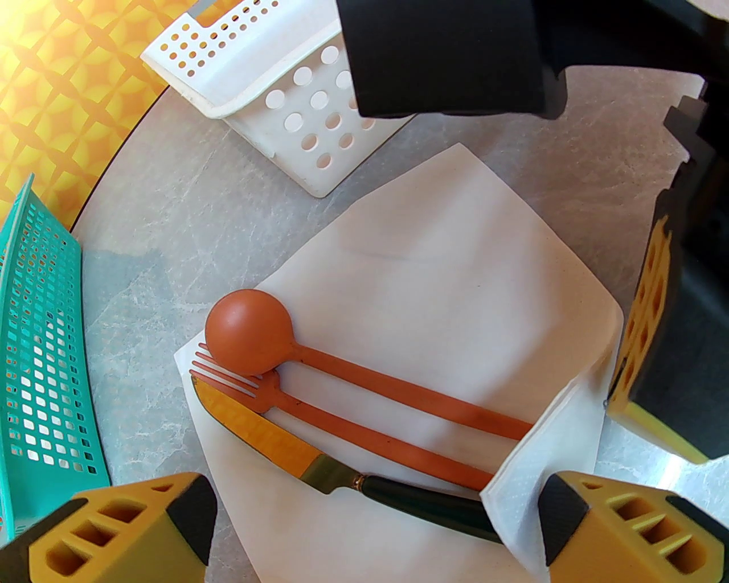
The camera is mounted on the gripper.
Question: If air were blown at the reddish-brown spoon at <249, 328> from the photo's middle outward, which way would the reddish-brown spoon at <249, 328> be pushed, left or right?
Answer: left

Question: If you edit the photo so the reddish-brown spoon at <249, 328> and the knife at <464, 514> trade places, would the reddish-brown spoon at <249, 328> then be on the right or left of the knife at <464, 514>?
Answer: right

